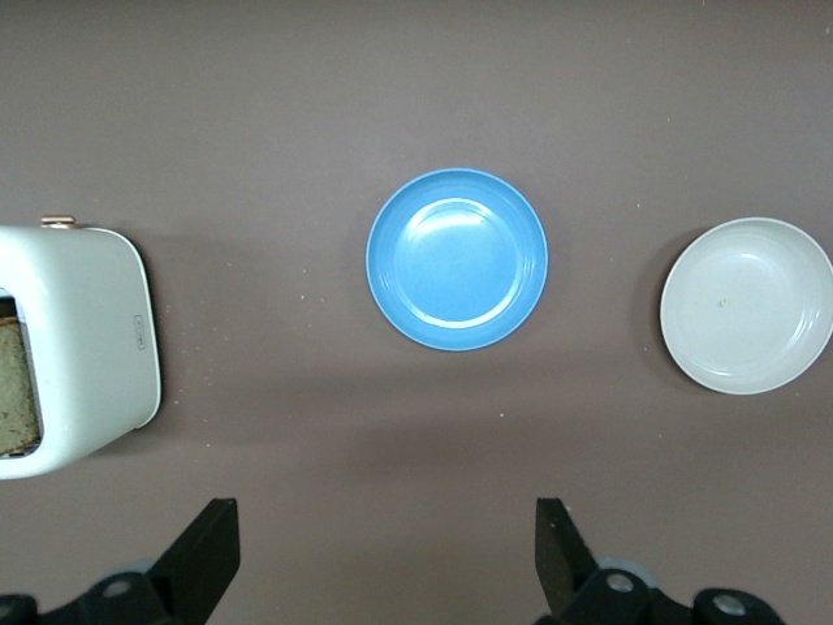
Query: A puck slides from the toaster horizontally toward the right border of the image. Will it go over the image's central vertical line? Return JSON.
Result: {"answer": "yes"}
Query: Splitting the image down the middle and listing items per half, on which half's list, right or left, does the toaster appear? Return JSON.
Result: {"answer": "left"}
